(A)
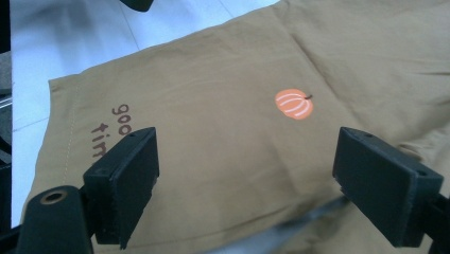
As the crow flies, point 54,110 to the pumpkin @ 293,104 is 18.1 cm.
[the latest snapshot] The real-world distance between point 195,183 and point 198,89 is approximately 7.4 cm.
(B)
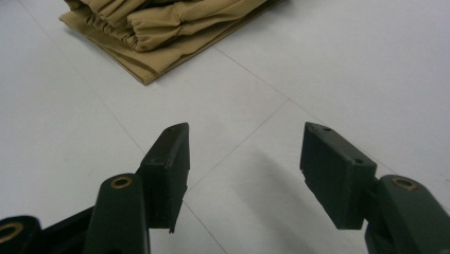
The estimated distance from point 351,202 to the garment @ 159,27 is 16.8 cm.
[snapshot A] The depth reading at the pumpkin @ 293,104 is 16.7 cm.
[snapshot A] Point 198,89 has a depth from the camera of 18.1 cm.
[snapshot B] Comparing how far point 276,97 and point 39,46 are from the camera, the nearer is point 276,97.
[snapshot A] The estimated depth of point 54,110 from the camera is 17.7 cm.
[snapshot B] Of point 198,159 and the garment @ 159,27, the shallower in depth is point 198,159.
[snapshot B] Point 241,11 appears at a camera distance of 18.0 cm.
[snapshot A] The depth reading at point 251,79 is 18.3 cm.
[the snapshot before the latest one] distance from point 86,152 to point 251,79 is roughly 13.2 cm
